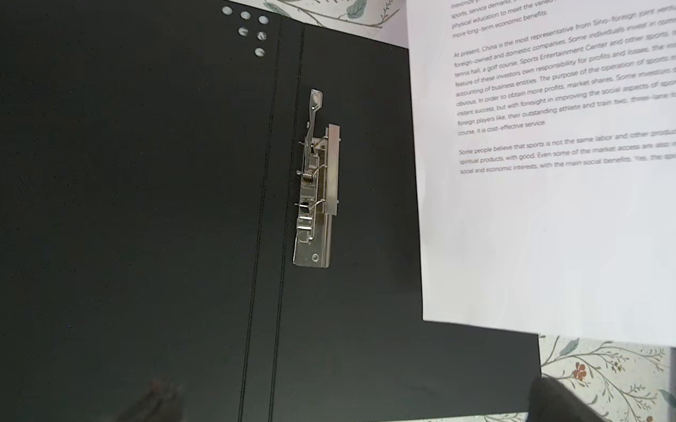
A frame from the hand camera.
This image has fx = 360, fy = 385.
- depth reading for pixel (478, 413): 11.6 inches
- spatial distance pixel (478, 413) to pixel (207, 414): 8.2 inches
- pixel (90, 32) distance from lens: 10.9 inches
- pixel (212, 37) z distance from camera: 11.7 inches
